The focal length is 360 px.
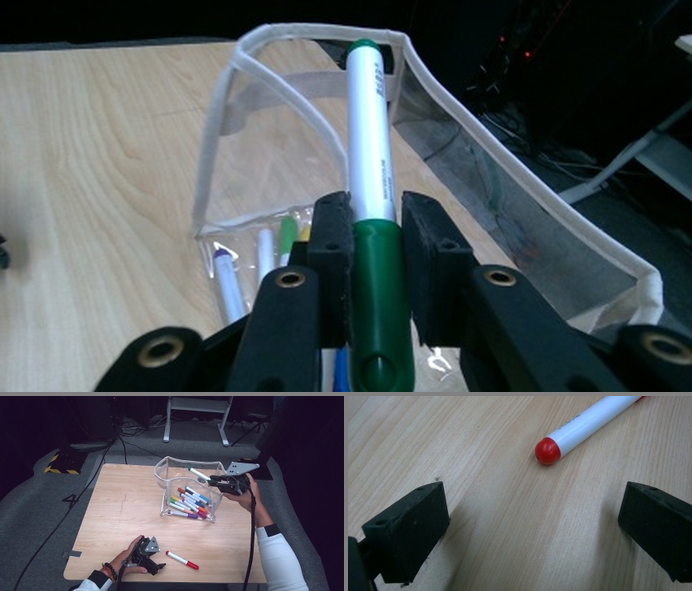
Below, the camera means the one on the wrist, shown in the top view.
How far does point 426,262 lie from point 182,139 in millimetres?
407

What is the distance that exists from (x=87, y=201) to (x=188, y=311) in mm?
152

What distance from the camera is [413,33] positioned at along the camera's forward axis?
61.43 inches

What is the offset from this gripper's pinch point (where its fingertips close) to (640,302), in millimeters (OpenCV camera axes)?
(125, 42, 48)

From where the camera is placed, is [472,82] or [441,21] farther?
[472,82]

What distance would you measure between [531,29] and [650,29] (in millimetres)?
473

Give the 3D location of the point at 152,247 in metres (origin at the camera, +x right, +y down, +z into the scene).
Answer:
(-0.178, 0.047, 0.327)

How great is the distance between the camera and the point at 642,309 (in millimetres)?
157

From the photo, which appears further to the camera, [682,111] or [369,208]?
[682,111]

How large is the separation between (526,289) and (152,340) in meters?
0.067

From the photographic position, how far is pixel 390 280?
0.090 metres

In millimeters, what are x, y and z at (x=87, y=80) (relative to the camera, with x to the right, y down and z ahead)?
(-320, -143, 436)

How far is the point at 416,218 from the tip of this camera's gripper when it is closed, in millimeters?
23

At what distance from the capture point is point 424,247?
0.262ft

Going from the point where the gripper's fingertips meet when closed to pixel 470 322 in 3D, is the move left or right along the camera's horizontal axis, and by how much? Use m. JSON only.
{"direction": "right", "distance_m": 0.017}

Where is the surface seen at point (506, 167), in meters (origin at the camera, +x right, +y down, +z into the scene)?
(0.093, -0.017, 0.203)

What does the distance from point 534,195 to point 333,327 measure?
6.25 inches

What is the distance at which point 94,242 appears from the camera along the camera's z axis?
12.41 inches

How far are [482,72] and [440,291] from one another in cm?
187.9

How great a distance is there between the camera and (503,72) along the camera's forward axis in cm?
179.0

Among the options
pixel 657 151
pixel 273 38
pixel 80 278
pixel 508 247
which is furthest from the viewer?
pixel 657 151

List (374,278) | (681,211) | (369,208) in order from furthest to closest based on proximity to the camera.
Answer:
(681,211) > (369,208) > (374,278)

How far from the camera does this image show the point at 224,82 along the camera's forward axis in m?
0.210

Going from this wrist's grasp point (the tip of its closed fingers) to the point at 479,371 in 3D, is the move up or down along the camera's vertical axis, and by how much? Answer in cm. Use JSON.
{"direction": "down", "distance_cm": 2.7}

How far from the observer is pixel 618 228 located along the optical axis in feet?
5.306

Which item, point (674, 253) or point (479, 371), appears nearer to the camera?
point (479, 371)

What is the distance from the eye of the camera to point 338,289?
7.7 cm
